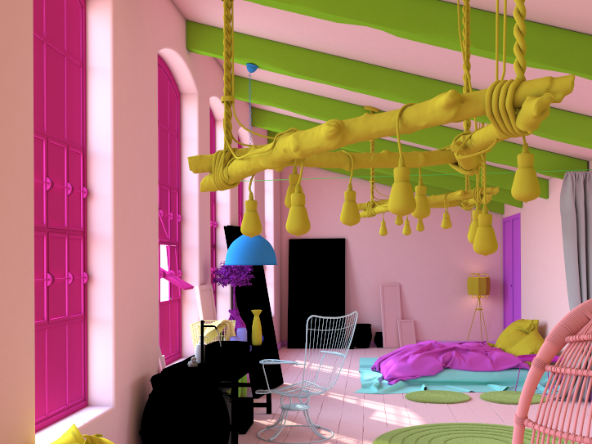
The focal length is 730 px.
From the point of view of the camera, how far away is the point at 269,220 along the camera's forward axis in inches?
547

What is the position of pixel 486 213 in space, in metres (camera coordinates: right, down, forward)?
(0.79, -0.04, 3.01)

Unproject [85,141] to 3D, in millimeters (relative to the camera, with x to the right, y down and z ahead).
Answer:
(-1487, -569, 5196)

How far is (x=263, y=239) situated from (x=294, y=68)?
1709 mm

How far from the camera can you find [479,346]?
36.4 feet

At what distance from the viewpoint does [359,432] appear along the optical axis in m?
7.19

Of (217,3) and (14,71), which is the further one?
(217,3)

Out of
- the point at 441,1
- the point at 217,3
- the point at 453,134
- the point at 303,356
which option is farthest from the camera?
the point at 303,356

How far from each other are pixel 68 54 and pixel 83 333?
1911 millimetres

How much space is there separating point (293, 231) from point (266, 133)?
33.6 ft

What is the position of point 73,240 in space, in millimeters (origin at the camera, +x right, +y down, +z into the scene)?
(-1517, 130, 4975)

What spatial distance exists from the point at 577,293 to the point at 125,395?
563 cm

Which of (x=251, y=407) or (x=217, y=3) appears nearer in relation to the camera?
(x=217, y=3)

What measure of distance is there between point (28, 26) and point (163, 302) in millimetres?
3640

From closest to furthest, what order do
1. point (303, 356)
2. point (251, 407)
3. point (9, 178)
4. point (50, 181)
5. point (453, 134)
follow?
point (9, 178) → point (50, 181) → point (251, 407) → point (453, 134) → point (303, 356)

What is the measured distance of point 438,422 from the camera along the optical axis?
7599 millimetres

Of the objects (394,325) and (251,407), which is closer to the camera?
(251,407)

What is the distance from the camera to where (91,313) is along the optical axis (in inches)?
203

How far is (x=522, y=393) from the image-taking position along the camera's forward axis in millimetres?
2474

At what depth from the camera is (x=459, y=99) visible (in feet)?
8.12

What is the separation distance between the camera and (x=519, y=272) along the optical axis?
1282 centimetres

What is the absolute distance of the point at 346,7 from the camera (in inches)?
202

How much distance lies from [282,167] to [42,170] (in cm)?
207
